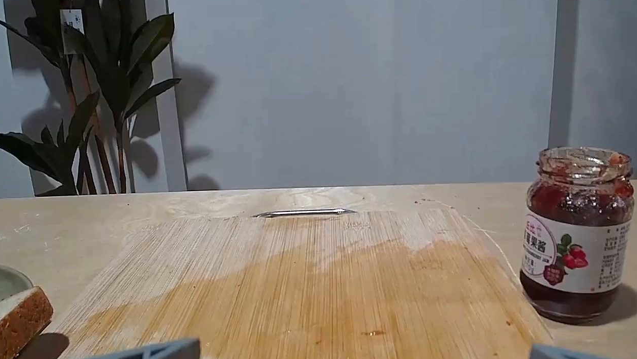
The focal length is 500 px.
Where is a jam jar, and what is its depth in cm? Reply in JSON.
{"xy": [580, 196], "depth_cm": 25.3}
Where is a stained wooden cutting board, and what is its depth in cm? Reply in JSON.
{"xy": [367, 327], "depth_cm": 24.3}
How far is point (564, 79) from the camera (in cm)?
178.0
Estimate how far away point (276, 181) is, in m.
1.865
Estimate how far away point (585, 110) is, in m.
1.817
